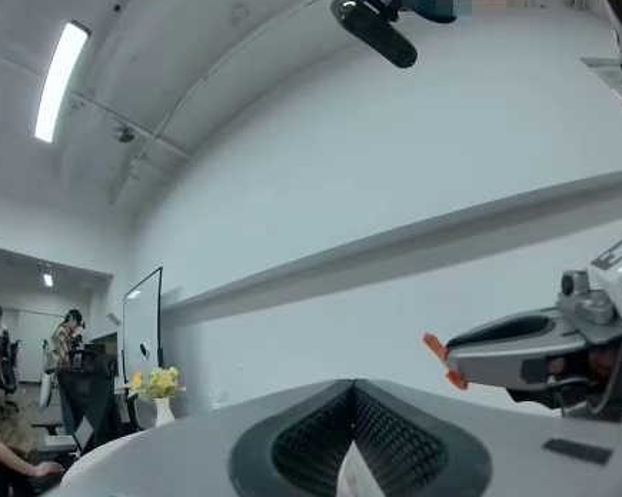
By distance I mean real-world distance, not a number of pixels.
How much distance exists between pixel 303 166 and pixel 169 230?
153.3 centimetres

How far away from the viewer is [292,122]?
4.293 ft

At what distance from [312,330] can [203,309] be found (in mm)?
993

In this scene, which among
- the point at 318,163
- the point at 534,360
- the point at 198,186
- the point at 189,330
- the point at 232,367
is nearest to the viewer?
the point at 534,360

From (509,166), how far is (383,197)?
1.648 feet

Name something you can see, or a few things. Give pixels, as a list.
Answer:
- shrimp [438, 352]

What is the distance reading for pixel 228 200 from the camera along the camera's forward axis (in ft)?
4.713

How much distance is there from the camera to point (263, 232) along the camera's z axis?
1.139m

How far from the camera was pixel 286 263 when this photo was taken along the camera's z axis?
100.1 centimetres

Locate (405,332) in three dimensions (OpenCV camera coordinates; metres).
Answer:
(0.369, 0.332, 0.760)

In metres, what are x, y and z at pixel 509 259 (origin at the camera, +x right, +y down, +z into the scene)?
(0.730, 0.023, 0.600)

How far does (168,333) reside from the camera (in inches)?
72.98

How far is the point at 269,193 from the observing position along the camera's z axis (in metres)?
1.207

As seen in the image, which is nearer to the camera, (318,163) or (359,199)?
(359,199)

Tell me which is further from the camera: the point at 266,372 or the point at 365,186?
the point at 266,372

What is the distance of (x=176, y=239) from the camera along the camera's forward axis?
1769 mm

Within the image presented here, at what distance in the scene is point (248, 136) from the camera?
156.0 cm

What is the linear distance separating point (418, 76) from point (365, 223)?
2.945 feet
